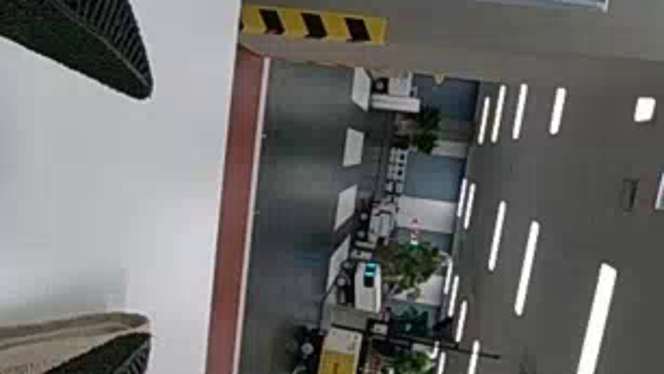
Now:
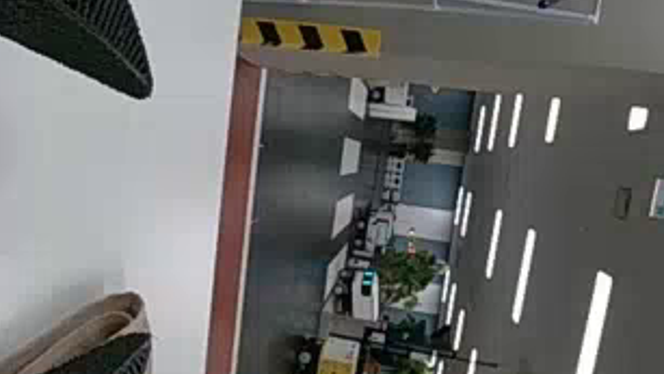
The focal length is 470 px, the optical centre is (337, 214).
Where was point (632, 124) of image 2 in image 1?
[639, 115]
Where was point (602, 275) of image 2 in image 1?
[606, 267]
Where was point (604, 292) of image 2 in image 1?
[608, 284]
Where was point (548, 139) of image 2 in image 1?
[553, 130]
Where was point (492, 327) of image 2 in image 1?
[494, 319]
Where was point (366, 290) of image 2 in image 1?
[369, 282]
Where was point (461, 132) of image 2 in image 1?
[465, 124]
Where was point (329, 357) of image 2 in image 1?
[331, 348]
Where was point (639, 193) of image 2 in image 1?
[645, 185]
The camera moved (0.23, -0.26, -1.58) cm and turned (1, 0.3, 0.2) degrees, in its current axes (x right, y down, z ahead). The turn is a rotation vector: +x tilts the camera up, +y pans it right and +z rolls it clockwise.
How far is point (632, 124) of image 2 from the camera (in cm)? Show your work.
Same point in image 1: (639, 115)
Lens distortion: small
Corrected for the turn = (639, 115) rotated by (-1, -0.3, -0.2) degrees = (634, 123)
Disparity in x = 634 - 632 = 2 px, too small to triangulate
Depth ~ 365.5 cm
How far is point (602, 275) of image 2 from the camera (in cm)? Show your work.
Same point in image 1: (606, 267)
Lens distortion: small
Corrected for the turn = (606, 267) rotated by (-1, -0.3, -0.2) degrees = (604, 274)
Disparity in x = 604 - 602 = 2 px, too small to triangulate
Depth ~ 379.1 cm
